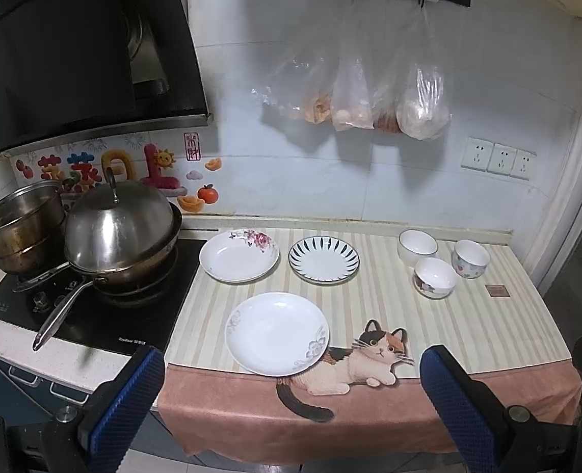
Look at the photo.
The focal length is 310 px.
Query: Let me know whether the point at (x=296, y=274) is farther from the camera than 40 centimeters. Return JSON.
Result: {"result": true}
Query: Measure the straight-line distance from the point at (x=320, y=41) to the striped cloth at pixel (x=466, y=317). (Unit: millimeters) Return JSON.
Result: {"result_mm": 711}
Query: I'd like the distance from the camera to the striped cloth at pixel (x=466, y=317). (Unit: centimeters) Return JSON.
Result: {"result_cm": 65.9}
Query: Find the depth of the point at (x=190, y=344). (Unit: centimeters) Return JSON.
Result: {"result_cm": 59.8}
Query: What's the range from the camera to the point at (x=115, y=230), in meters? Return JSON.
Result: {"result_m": 0.571}
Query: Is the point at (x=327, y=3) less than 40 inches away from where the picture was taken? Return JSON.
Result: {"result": true}
